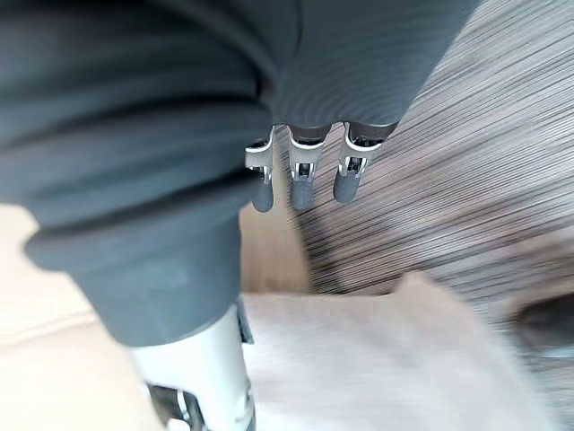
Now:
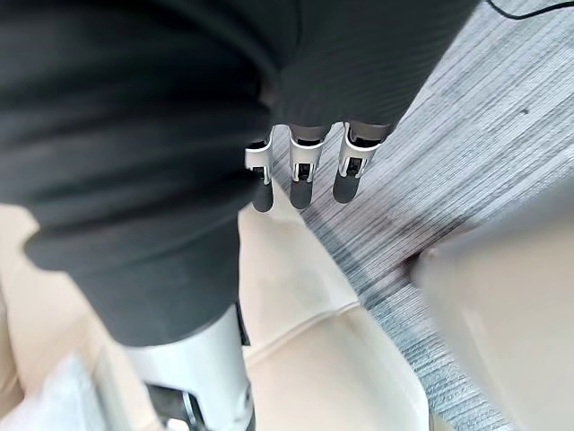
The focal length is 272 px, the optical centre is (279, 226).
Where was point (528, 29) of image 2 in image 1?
out of view
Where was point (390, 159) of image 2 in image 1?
[426, 151]
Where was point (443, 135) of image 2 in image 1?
[509, 133]
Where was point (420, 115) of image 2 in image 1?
[485, 100]
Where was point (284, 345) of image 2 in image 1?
hidden
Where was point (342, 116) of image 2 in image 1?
on the gripper
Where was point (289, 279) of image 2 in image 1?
hidden
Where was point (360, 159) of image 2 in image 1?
on the gripper
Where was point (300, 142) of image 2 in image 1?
on the gripper
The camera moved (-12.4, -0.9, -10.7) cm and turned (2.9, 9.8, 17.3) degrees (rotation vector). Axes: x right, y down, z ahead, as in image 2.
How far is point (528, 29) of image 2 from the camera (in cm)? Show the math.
Same point in image 1: out of view, so can't triangulate
Depth by eye ≈ 48.6 cm
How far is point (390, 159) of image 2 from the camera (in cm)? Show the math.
Same point in image 1: (426, 151)
Lens distortion: small
Corrected for the turn = (426, 151) rotated by (-2.9, -9.8, -17.3) degrees = (346, 139)
Shift in x = 346 − 390 = -44 px
Pixels from centre = 346 − 279 = 67 px
Depth = (focal length × move right − pixels from centre × move ahead) / shift = (272 × (-12.4) − 67 × (-10.7)) / (-44) = (-3372.8 − (-716.9)) / (-44) = -2655.9 / (-44) = 60.4 cm
